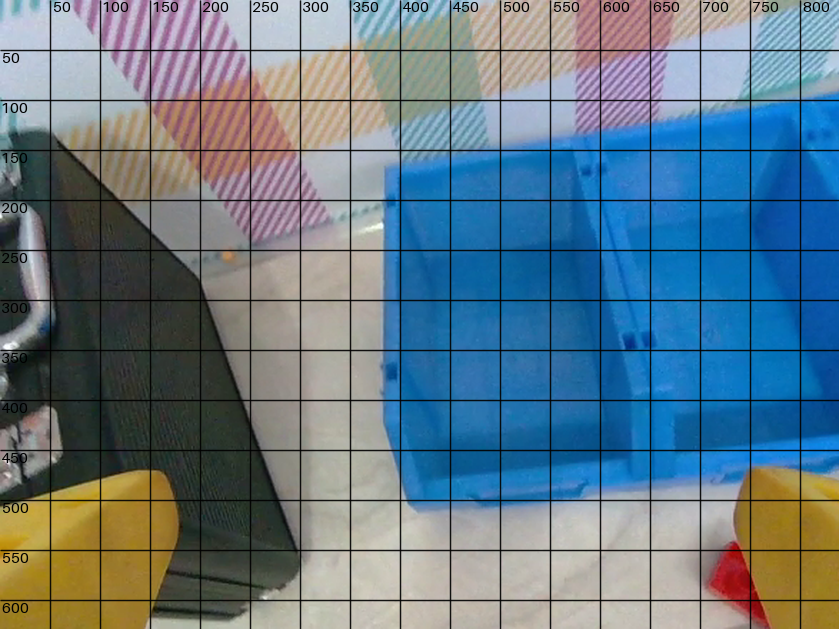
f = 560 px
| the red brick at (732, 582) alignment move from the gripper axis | 17 centimetres to the right / 23 centimetres down. |
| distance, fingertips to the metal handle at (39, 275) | 28 centimetres. |
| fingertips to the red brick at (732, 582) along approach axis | 15 centimetres. |
